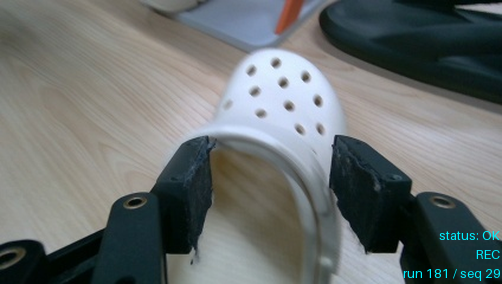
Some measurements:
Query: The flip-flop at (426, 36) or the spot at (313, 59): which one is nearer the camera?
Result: the flip-flop at (426, 36)
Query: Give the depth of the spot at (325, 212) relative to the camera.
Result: 10.5 cm
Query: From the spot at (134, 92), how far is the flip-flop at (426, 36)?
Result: 28.5 cm
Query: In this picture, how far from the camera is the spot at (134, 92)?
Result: 27.4 cm
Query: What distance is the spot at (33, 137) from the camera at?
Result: 25.3 cm
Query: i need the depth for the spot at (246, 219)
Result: 18.9 cm
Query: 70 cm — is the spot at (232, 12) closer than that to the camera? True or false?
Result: true
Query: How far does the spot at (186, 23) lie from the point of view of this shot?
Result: 33.3 cm
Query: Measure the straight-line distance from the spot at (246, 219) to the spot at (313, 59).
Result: 18.6 cm
